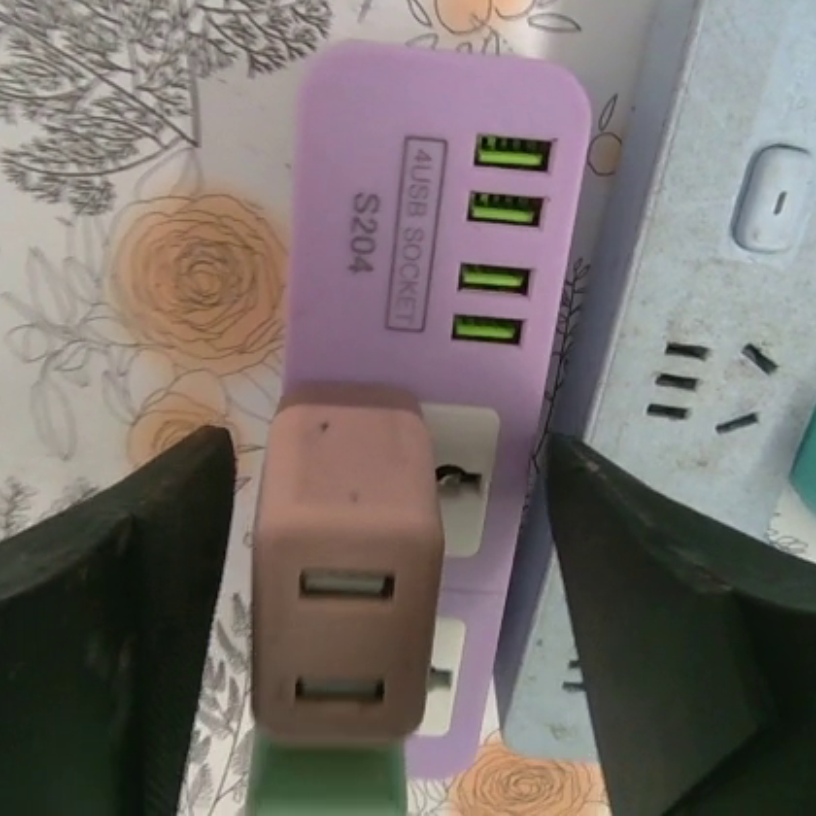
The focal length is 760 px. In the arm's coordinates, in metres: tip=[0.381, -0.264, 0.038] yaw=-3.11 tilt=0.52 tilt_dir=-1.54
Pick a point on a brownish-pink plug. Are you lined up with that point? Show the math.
Brownish-pink plug: pixel (348, 566)
Where the gripper would land: (387, 447)
Gap right in the picture ≈ -0.004 m
Gap up in the picture ≈ 0.008 m (measured parallel to the ground, though from here the point appears below the landing spot)
Picture right, in the arm's axes = (cos(yaw), sin(yaw)) = (cos(-3.11), sin(-3.11)) = (-1.000, -0.032)
Picture up, in the arm's axes = (-sin(yaw), cos(yaw)) = (0.032, -1.000)
Move = gap right · picture right + gap up · picture up = -0.004 · (-1.000, -0.032) + 0.008 · (0.032, -1.000) = (0.004, -0.008) m
Goal = tip + move = (0.381, -0.264) + (0.004, -0.008) = (0.385, -0.272) m
Distance to move = √(0.004² + (-0.008)²) = 0.009 m
Lined up (within 0.02 m)? 0.009 < 0.02, so yes
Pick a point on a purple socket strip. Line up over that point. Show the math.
Purple socket strip: pixel (410, 154)
Where the gripper would land: (387, 447)
Gap right in the picture ≈ 0.005 m
Gap up in the picture ≈ 0.056 m
Picture right, in the arm's axes = (cos(yaw), sin(yaw)) = (cos(-3.11), sin(-3.11)) = (-1.000, -0.032)
Picture up, in the arm's axes = (-sin(yaw), cos(yaw)) = (0.032, -1.000)
Move = gap right · picture right + gap up · picture up = 0.005 · (-1.000, -0.032) + 0.056 · (0.032, -1.000) = (-0.003, -0.056) m
Goal = tip + move = (0.381, -0.264) + (-0.003, -0.056) = (0.378, -0.320) m
Distance to move = √((-0.003)² + (-0.056)²) = 0.056 m
Lined up already (within 0.02 m)? 0.056 ≥ 0.02, so no
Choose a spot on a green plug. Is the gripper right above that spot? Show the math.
Green plug: pixel (333, 787)
Where the gripper would land: (387, 447)
Gap right in the picture ≈ -0.007 m
Gap up in the picture ≈ -0.034 m
Picture right, in the arm's axes = (cos(yaw), sin(yaw)) = (cos(-3.11), sin(-3.11)) = (-1.000, -0.032)
Picture up, in the arm's axes = (-sin(yaw), cos(yaw)) = (0.032, -1.000)
Move = gap right · picture right + gap up · picture up = -0.007 · (-1.000, -0.032) + (-0.034) · (0.032, -1.000) = (0.006, 0.034) m
Goal = tip + move = (0.381, -0.264) + (0.006, 0.034) = (0.387, -0.230) m
Distance to move = √(0.006² + 0.034²) = 0.035 m
Lined up (within 0.02 m)? 0.035 ≥ 0.02, so no
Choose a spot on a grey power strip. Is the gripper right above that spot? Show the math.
Grey power strip: pixel (758, 214)
Where the gripper would land: (387, 447)
Gap right in the picture ≈ 0.065 m
Gap up in the picture ≈ 0.045 m
Picture right, in the arm's axes = (cos(yaw), sin(yaw)) = (cos(-3.11), sin(-3.11)) = (-1.000, -0.032)
Picture up, in the arm's axes = (-sin(yaw), cos(yaw)) = (0.032, -1.000)
Move = gap right · picture right + gap up · picture up = 0.065 · (-1.000, -0.032) + 0.045 · (0.032, -1.000) = (-0.064, -0.047) m
Goal = tip + move = (0.381, -0.264) + (-0.064, -0.047) = (0.317, -0.311) m
Distance to move = √((-0.064)² + (-0.047)²) = 0.079 m
Lined up (within 0.02 m)? 0.079 ≥ 0.02, so no
